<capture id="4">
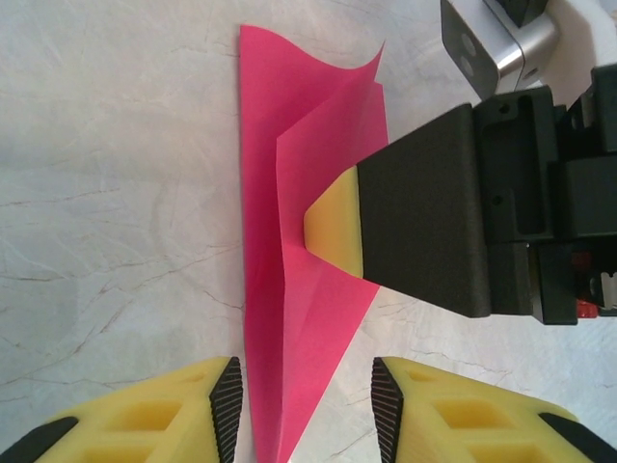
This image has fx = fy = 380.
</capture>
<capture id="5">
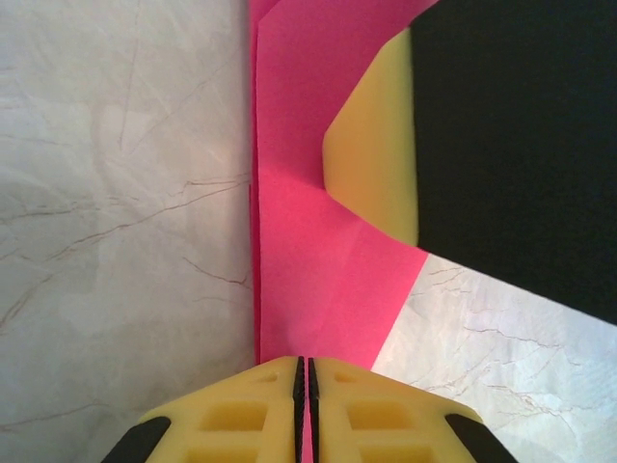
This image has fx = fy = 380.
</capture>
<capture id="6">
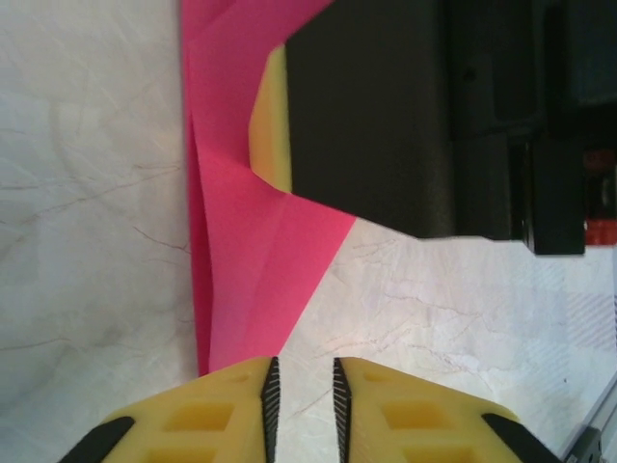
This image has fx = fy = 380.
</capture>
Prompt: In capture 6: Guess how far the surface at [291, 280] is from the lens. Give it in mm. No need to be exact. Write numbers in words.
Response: one hundred forty-two millimetres

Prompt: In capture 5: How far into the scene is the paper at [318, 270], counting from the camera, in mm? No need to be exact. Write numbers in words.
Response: one hundred five millimetres

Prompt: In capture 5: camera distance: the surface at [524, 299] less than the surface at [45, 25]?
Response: no

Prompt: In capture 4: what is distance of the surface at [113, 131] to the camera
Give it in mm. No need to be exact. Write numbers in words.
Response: one hundred thirty-one millimetres

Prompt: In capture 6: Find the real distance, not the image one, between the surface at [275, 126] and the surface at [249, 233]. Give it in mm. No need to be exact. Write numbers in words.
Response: forty-nine millimetres

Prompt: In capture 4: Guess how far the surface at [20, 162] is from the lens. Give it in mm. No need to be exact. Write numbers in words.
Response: one hundred fourteen millimetres

